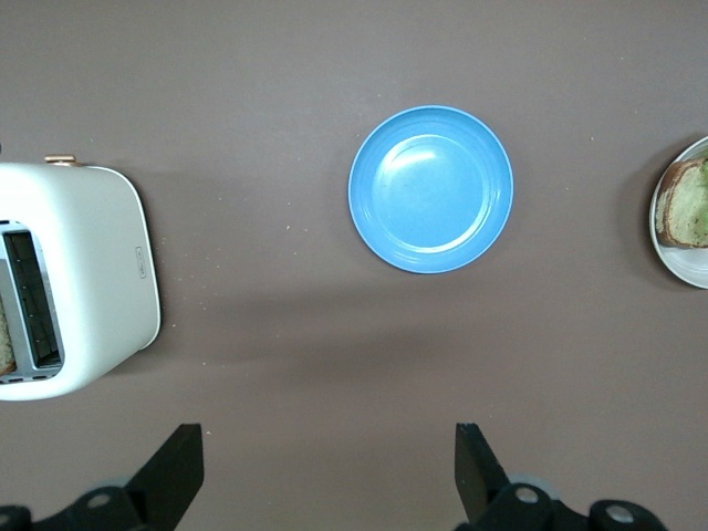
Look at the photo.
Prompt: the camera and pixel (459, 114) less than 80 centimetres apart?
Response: Yep

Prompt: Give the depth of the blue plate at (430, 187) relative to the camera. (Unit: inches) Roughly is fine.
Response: 21 inches

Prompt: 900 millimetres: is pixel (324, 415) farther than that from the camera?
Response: Nope

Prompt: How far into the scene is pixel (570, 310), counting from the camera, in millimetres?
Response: 564 millimetres

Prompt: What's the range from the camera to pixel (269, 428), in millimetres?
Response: 584 millimetres

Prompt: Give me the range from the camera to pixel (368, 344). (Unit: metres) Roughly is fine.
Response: 0.57 metres

